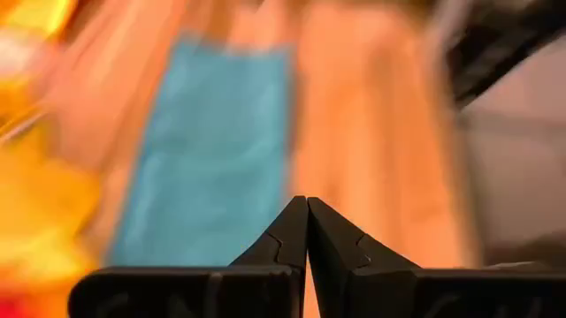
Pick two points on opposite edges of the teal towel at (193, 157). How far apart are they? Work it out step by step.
Real size ≈ 15.1 cm
Edge pixels: (143, 143), (287, 183)
Size in pixels = √((287 - 143)² + (183 - 143)²) = 149 px
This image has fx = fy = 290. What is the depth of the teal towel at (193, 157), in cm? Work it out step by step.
Distance from the camera = focal length · real size / size in pixels = 290 · 15.1 / 149 = 29.4 cm
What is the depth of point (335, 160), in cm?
31.7
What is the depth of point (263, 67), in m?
0.358
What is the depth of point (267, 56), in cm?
36.8
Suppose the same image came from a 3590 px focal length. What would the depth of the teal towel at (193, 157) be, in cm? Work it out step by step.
Distance from the camera = focal length · real size / size in pixels = 3590 · 15.1 / 149 = 363.8 cm
